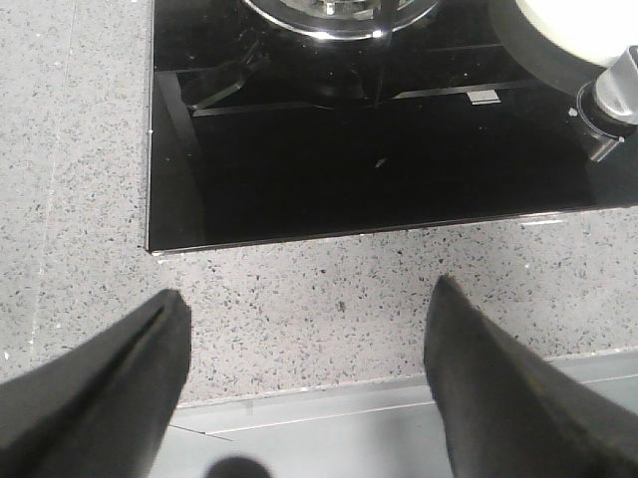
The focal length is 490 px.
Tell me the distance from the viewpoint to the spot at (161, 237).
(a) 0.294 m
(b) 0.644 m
(a)
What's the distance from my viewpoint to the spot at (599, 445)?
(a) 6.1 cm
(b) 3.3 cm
(a)
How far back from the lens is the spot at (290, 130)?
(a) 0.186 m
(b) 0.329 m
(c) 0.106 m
(b)
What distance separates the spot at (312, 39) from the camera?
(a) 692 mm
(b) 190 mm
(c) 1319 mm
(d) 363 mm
(d)
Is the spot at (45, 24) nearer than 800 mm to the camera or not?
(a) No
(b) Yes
(b)
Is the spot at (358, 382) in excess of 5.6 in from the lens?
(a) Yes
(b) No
(a)
